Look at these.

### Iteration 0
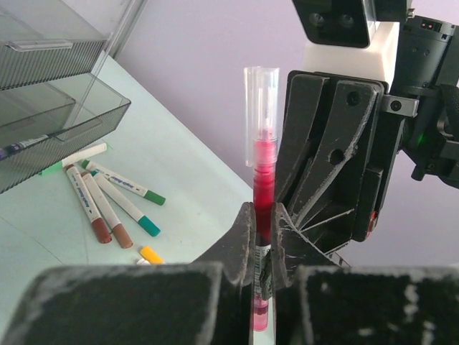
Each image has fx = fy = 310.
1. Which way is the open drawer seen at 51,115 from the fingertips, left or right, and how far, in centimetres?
26.8 centimeters left

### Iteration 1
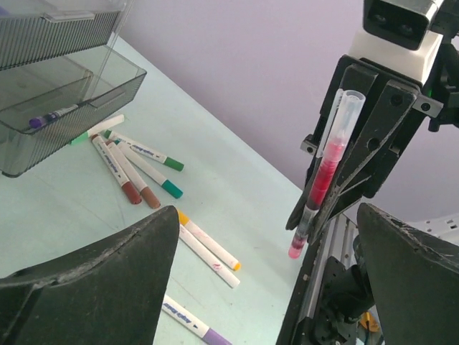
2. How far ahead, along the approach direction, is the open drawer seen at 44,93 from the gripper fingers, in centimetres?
~20.7 centimeters
